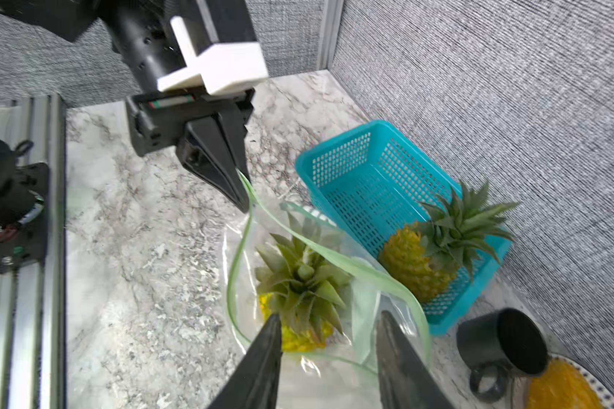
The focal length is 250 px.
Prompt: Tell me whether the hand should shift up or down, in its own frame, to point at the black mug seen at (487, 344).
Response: down

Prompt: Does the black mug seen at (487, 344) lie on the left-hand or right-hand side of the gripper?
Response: right

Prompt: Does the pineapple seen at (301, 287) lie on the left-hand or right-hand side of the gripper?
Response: left

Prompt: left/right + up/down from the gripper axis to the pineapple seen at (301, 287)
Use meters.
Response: 0.029 m left / 0.093 m down

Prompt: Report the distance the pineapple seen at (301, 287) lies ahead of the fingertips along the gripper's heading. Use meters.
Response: 0.104 m

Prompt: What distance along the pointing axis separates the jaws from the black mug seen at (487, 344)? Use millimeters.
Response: 172 mm

